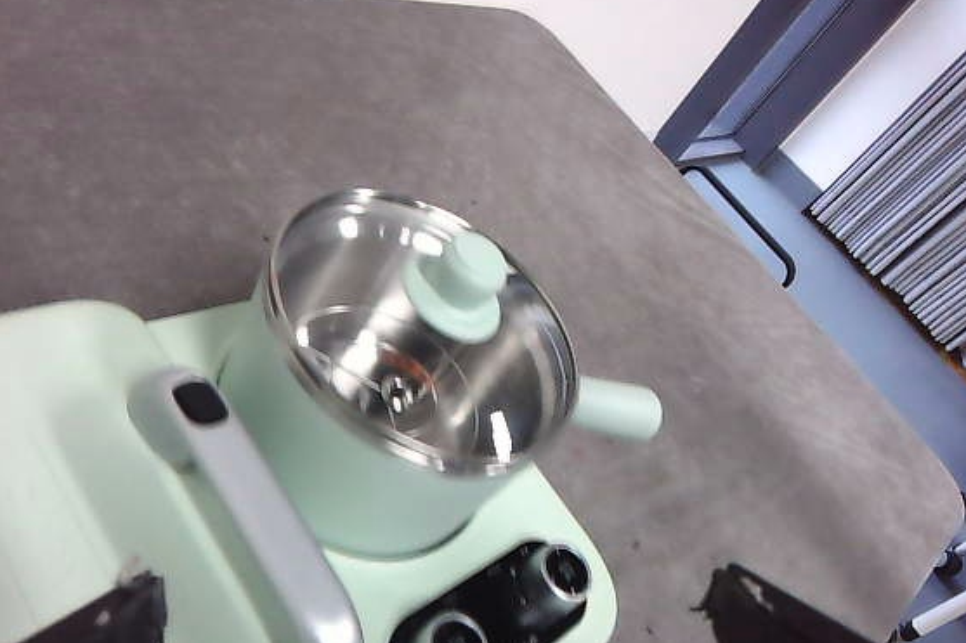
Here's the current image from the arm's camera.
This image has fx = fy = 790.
### TCP to the green lid knob, side/vertical/depth components (centimetres)?
right: 0.6, then up: 0.1, then forward: 22.7

